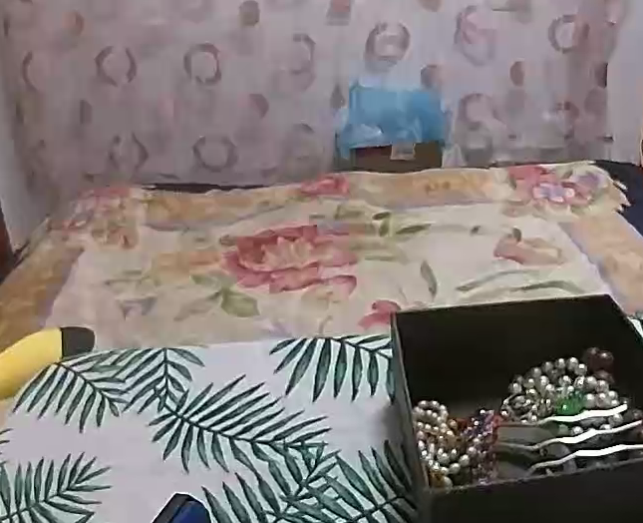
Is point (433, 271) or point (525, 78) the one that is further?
point (525, 78)

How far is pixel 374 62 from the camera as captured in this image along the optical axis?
205.4 centimetres

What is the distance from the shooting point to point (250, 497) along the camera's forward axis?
29.5 centimetres

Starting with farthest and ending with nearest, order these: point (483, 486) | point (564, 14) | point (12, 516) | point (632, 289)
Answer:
point (564, 14)
point (632, 289)
point (12, 516)
point (483, 486)

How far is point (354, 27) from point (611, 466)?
78.48 inches

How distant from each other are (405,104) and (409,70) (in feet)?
0.417

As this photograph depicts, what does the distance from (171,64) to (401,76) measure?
799mm

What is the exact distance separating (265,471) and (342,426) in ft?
0.171

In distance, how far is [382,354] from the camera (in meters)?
0.387

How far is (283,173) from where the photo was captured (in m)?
2.207

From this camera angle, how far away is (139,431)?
34.7 cm

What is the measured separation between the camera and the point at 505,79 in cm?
203.4

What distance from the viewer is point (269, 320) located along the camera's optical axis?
0.975 m

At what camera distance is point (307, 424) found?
0.339 m

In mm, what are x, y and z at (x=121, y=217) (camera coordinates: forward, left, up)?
(1369, 467, 108)

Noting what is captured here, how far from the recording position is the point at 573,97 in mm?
2028

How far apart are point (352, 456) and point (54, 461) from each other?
0.180 metres

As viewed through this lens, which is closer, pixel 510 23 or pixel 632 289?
pixel 632 289

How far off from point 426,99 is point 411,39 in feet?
0.722

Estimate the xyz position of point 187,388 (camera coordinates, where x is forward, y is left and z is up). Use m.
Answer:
(0.378, 0.087, -0.078)

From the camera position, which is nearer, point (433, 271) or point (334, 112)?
point (433, 271)

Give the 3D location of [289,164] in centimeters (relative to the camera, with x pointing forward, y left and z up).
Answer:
(219.2, 12.1, 34.7)

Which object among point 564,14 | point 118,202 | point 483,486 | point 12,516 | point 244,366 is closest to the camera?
point 483,486
